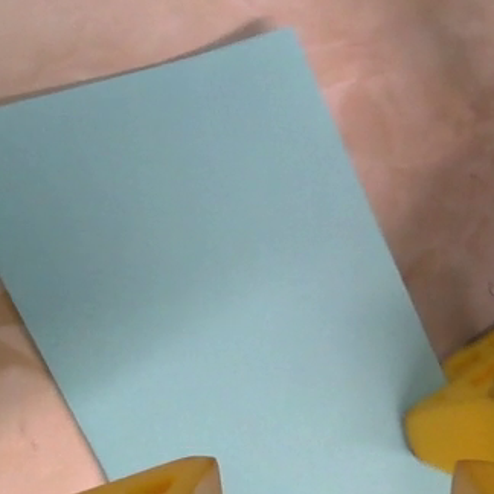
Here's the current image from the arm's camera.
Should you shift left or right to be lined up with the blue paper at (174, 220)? left
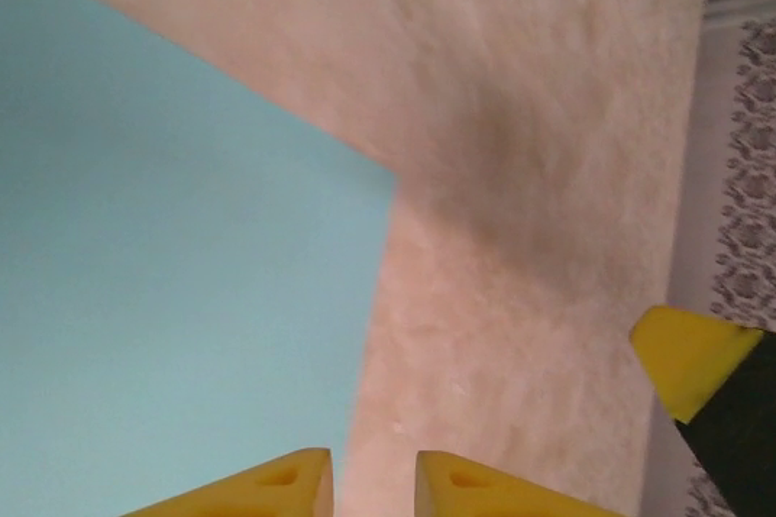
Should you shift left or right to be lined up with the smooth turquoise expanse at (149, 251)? left
